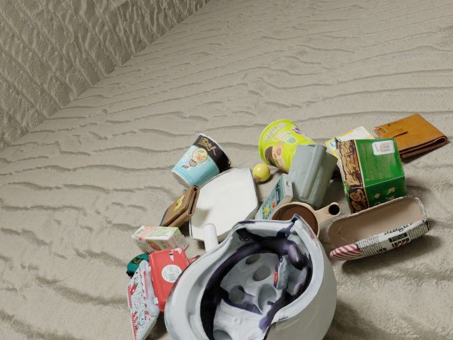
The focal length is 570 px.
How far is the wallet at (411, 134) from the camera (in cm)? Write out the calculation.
Edges: (374, 127), (448, 139)
Real size ≈ 14.9 cm
Apparent size = √((448 − 374)² + (139 − 127)²) = 75 px
Depth = focal length × real size / apparent size = 570 × 14.9 / 75 = 113.2 cm
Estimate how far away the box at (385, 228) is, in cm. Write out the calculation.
Edges: (330, 252), (427, 218)
Real size ≈ 16.4 cm
Apparent size = √((427 − 330)² + (252 − 218)²) = 103 px
Depth = focal length × real size / apparent size = 570 × 16.4 / 103 = 90.8 cm
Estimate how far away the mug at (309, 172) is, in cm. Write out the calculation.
Edges: (320, 144), (301, 201)
Real size ≈ 11.4 cm
Apparent size = √((320 − 301)² + (201 − 144)²) = 60 px
Depth = focal length × real size / apparent size = 570 × 11.4 / 60 = 108.3 cm
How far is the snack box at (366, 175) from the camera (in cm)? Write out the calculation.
Edges: (354, 139), (369, 208)
Real size ≈ 12.2 cm
Apparent size = √((369 − 354)² + (208 − 139)²) = 71 px
Depth = focal length × real size / apparent size = 570 × 12.2 / 71 = 97.9 cm
